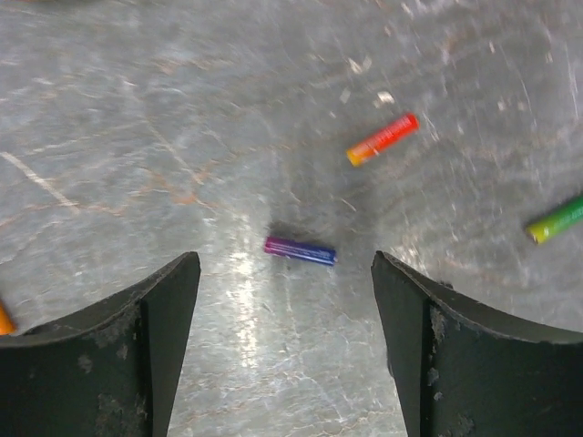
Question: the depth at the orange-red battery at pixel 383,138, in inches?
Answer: 7.8

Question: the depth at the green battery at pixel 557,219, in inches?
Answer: 7.5

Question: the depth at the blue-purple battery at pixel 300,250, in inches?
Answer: 8.3

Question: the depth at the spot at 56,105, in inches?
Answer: 9.2

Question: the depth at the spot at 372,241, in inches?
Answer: 8.4

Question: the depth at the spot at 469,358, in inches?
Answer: 2.9

